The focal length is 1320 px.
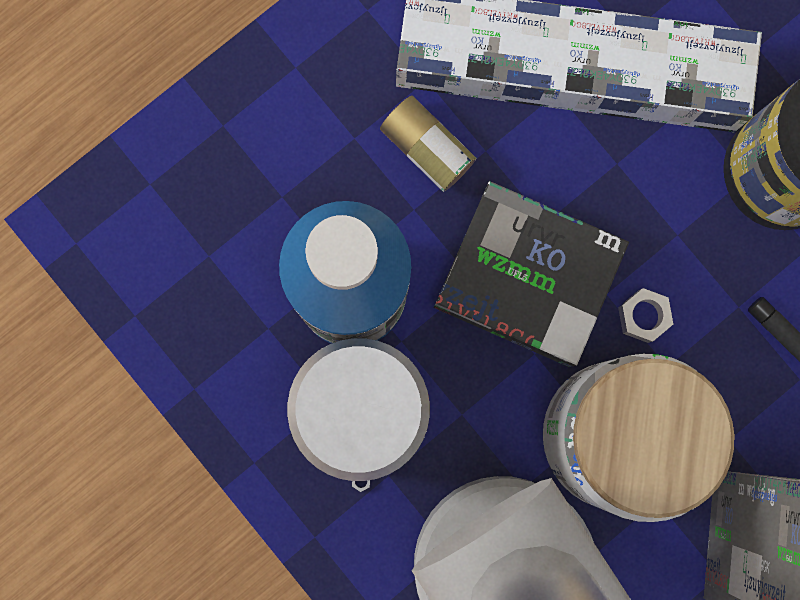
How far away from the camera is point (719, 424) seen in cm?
62.1

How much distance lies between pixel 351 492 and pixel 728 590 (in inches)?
8.08

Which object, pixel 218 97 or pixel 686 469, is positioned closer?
pixel 686 469

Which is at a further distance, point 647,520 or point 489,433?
point 489,433

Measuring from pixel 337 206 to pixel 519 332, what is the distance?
5.95 inches

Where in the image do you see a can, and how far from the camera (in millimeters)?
[358, 409], 609 millimeters

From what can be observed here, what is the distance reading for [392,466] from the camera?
60.8 cm

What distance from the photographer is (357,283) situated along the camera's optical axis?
0.55 metres

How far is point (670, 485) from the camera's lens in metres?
0.62

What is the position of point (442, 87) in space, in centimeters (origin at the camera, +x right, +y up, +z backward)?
(2.4, 11.8, -73.4)

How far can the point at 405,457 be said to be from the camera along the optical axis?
609 mm

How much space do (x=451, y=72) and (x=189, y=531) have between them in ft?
2.84

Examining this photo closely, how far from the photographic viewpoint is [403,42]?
27.95 inches

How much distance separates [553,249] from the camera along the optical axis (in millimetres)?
710

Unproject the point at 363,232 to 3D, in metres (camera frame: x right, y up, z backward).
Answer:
(-0.015, 0.028, -0.552)

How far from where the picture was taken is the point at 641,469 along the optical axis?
61.8 centimetres

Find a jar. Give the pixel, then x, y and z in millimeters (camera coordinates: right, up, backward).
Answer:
(639, 437), at (112, -64, -620)

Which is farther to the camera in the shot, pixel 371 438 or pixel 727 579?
pixel 727 579

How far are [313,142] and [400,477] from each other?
0.633 ft
